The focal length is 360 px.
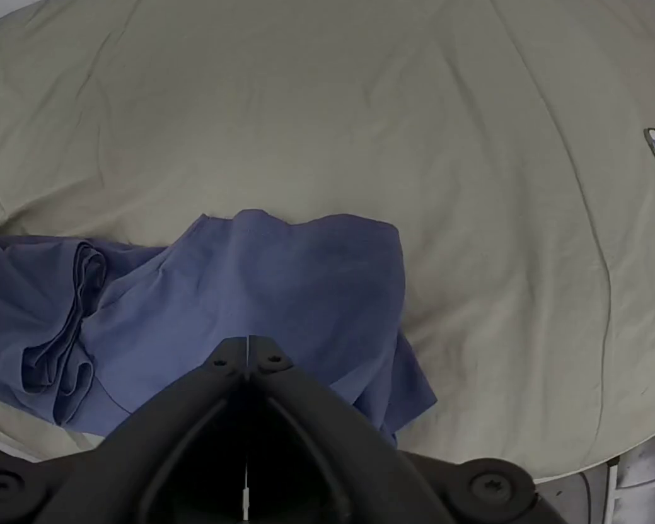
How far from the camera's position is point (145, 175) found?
0.303 metres

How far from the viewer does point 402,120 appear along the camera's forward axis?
32.8 cm

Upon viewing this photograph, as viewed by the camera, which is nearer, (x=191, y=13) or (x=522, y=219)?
(x=522, y=219)

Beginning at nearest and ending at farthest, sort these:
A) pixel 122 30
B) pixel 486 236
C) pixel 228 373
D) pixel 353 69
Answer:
1. pixel 228 373
2. pixel 486 236
3. pixel 353 69
4. pixel 122 30

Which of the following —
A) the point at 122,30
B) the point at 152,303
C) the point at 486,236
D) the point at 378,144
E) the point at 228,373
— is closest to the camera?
the point at 228,373

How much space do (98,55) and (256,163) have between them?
386 millimetres

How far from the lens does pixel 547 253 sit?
0.265 metres

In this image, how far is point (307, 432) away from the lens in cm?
7.0

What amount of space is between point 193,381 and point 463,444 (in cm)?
20.2

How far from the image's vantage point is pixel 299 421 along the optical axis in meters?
0.073

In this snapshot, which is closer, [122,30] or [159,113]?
[159,113]

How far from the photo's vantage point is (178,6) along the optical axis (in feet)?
1.552

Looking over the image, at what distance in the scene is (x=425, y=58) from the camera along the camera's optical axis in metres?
0.369

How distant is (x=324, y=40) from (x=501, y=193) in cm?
28.6

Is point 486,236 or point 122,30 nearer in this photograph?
point 486,236

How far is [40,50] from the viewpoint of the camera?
0.456m

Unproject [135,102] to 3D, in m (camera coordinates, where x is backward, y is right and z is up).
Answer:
(-0.354, -0.227, 0.188)

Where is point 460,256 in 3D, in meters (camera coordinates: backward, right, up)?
(-0.267, 0.102, 0.001)

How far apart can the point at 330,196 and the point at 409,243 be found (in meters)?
0.075

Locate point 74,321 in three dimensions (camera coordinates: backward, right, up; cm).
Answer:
(-21.4, -17.7, -5.2)

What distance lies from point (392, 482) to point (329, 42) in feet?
1.489

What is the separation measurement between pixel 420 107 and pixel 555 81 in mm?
199

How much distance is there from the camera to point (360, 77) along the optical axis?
35.7 cm
